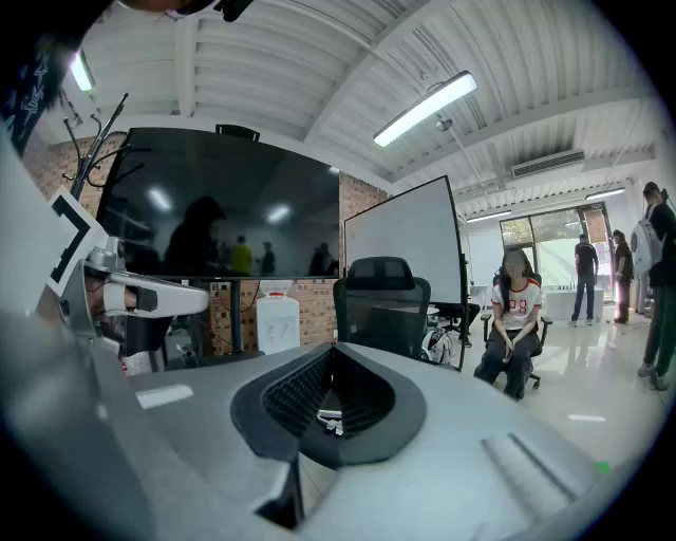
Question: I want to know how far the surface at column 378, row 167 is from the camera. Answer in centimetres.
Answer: The depth is 232.8 centimetres.

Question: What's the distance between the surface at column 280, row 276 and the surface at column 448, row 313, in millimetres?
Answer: Estimated: 2324 millimetres.

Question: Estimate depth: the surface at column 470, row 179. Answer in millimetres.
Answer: Somewhere near 2242 millimetres.

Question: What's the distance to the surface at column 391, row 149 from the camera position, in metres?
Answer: I'd estimate 1.905 metres.

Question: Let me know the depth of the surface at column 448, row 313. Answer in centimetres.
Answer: Depth: 194.3 centimetres.

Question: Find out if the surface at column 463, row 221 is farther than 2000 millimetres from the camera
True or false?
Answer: True

